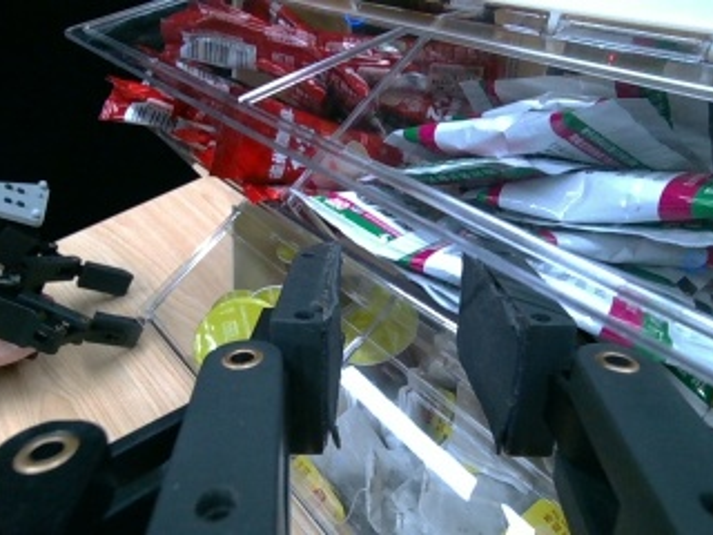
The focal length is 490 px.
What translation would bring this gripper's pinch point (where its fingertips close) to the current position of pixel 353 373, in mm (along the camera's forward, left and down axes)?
(144, 12, 49)

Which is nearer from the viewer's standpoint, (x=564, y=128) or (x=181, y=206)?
(x=564, y=128)

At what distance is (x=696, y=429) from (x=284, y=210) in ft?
0.41

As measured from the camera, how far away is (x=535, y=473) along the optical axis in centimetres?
20.9

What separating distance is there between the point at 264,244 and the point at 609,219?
0.695 ft

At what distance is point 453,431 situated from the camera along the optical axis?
0.743 feet

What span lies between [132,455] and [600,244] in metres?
0.12

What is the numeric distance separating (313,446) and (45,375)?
0.38 m

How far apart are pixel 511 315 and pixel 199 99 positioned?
152 millimetres

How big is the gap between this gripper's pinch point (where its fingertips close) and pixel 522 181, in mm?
59

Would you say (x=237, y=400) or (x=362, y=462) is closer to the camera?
(x=237, y=400)

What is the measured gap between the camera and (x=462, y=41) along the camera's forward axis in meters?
0.17

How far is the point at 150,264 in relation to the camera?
465 millimetres

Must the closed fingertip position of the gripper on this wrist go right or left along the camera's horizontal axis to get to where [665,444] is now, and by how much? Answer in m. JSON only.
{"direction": "right", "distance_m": 0.025}

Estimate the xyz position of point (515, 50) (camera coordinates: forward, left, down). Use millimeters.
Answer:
(161, -53, -73)

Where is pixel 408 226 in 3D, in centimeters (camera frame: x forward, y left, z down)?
(14.9, -1.6, -1.3)

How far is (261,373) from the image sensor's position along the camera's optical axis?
0.07 metres

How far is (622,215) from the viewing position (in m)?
0.12

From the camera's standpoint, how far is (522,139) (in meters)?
0.14

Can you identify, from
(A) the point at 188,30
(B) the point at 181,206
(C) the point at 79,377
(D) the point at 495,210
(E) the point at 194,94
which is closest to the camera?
(D) the point at 495,210

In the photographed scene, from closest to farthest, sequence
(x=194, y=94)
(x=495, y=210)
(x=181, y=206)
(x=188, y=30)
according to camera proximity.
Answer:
(x=495, y=210)
(x=194, y=94)
(x=188, y=30)
(x=181, y=206)

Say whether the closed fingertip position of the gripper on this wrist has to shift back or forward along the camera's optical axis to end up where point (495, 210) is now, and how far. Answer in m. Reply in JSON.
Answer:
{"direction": "forward", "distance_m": 0.036}

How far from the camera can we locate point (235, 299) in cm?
28.2

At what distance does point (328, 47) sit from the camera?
0.20m

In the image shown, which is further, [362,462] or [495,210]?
[362,462]

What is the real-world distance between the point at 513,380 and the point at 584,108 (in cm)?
8.6

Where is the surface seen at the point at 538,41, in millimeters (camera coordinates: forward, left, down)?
(153, -58, -72)
